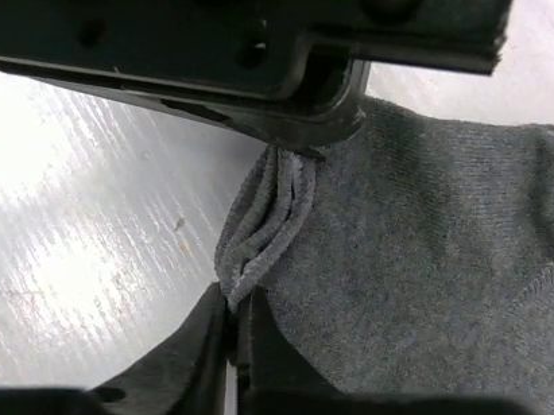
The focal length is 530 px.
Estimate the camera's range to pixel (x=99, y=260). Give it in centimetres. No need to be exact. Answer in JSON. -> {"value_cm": 15}
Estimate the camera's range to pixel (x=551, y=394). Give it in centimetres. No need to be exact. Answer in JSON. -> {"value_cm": 15}
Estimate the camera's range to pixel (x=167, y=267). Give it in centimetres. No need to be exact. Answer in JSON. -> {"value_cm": 15}
